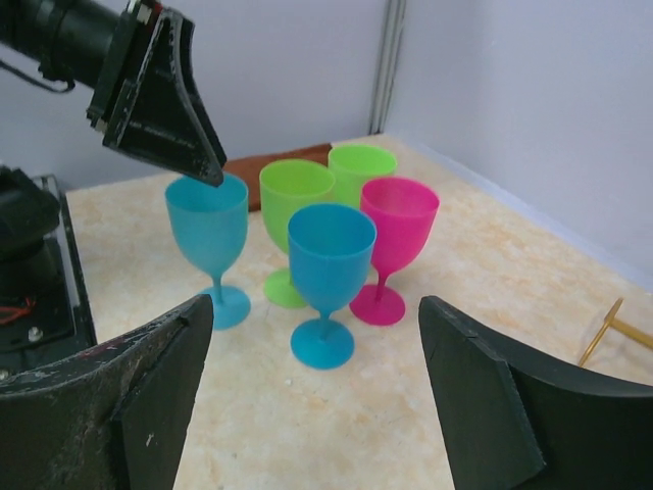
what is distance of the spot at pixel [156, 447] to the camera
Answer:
approximately 9.8cm
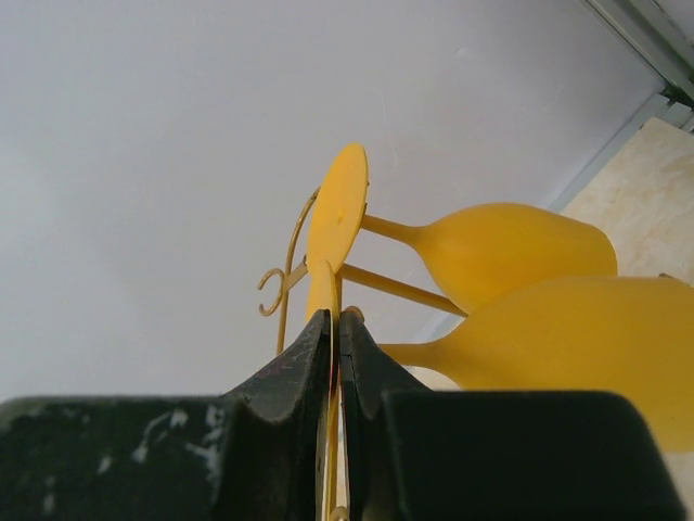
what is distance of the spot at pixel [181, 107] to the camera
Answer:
approximately 40.6cm
